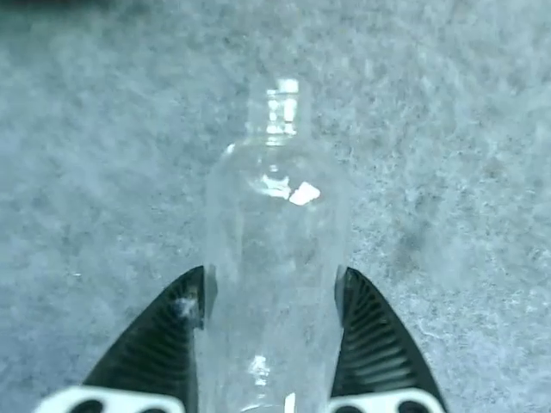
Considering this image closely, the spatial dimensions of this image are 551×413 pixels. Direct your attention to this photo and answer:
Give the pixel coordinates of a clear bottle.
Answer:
[274,233]

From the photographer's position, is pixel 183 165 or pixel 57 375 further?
pixel 57 375

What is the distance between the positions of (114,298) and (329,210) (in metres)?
0.101

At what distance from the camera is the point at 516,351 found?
188 mm

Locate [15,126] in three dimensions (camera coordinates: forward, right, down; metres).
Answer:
(0.146, -0.102, -0.030)

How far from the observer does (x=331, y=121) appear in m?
0.151

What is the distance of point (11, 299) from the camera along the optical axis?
16.7 centimetres

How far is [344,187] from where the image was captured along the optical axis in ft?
0.510

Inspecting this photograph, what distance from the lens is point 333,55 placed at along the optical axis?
0.144 m

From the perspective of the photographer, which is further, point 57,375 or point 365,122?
point 57,375

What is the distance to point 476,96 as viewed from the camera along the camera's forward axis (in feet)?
0.497

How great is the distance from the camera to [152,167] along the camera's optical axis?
0.153 metres

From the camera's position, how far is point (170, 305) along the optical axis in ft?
0.342

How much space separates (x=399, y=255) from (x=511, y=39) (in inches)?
3.72

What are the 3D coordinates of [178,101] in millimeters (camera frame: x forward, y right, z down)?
(146, -40, -40)

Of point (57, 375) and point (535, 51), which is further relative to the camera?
point (57, 375)

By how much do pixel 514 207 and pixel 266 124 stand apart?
0.364ft

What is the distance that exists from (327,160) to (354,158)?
13mm
